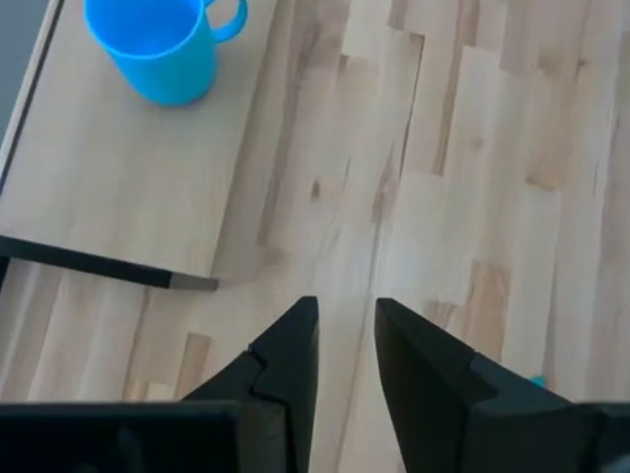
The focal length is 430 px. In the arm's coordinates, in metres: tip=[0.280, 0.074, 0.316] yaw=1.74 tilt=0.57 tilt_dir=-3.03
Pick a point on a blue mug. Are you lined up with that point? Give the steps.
Blue mug: at (158, 38)
Where the gripper would land: (309, 332)
Gap right in the image ≈ -0.136 m
Gap up in the image ≈ 0.249 m
Image right, in the arm's axes = (cos(yaw), sin(yaw)) = (cos(1.74), sin(1.74)) = (-0.168, 0.986)
Image up, in the arm's axes = (-sin(yaw), cos(yaw)) = (-0.986, -0.168)
Move = gap right × image right + gap up × image up = -0.136 × (-0.168, 0.986) + 0.249 × (-0.986, -0.168) = (-0.223, -0.176) m
New position = tip + move = (0.280, 0.074) + (-0.223, -0.176) = (0.057, -0.102) m
Length of the move = √((-0.223)² + (-0.176)²) = 0.284 m
Lined up (within 0.02 m)? 0.284 ≥ 0.02, so no
